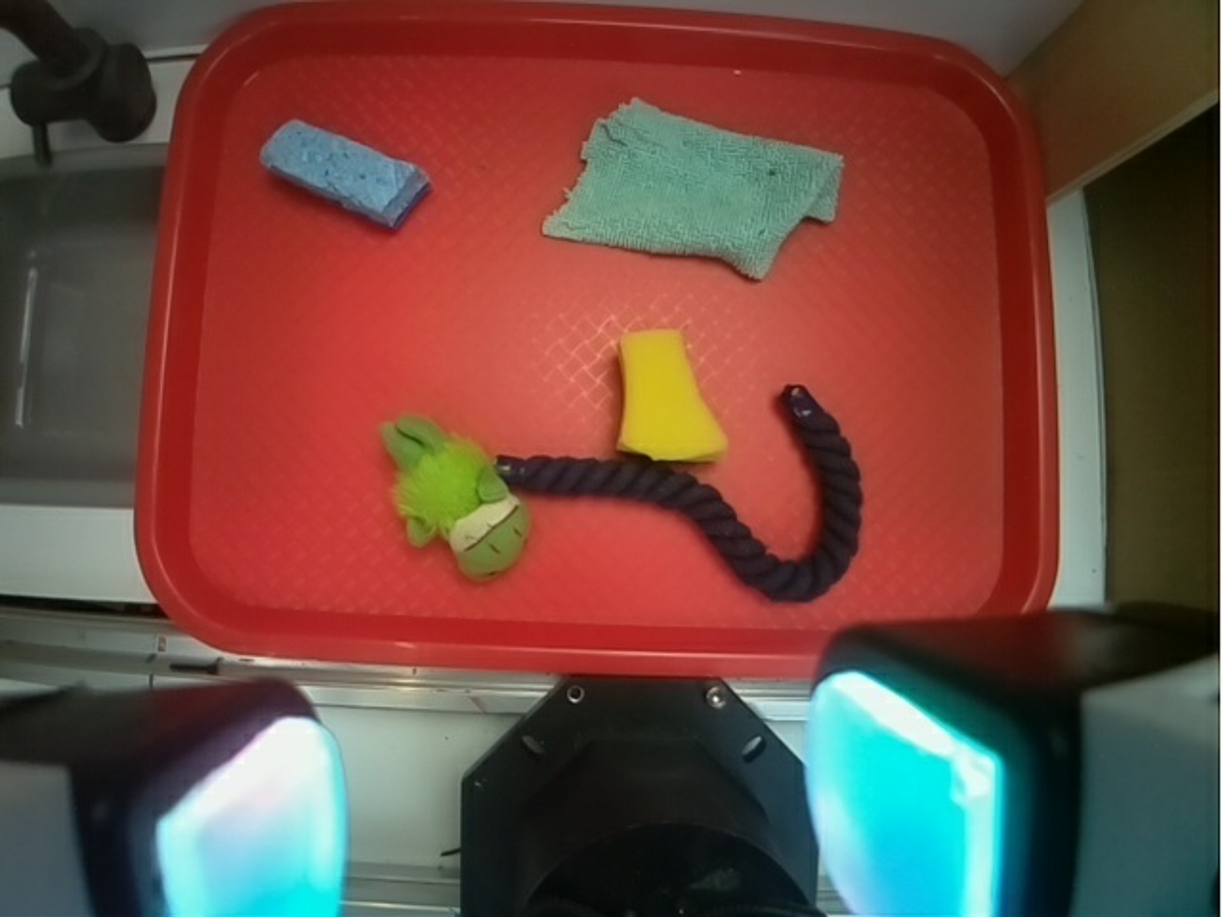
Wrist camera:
| the blue sponge seen at 344,169 width, estimated | 0.029m |
